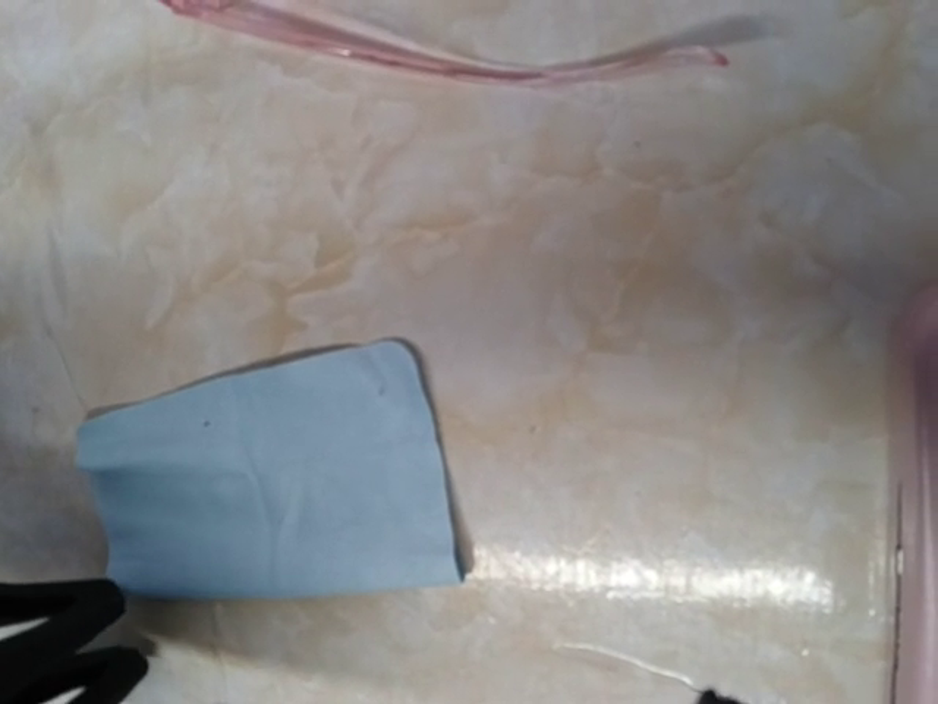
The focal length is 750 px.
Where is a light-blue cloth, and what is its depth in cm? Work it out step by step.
Pixel: (290, 477)
Edge pixels: (243, 373), (285, 596)
Size in pixels = sqrt((285 - 243)^2 + (596 - 373)^2) = 227 px
True size: about 7.3 cm
Depth = focal length * true size / size in pixels = 750 * 7.3 / 227 = 24.1 cm
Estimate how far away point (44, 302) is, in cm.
25.0
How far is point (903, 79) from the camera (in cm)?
15.6
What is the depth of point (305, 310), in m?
0.215
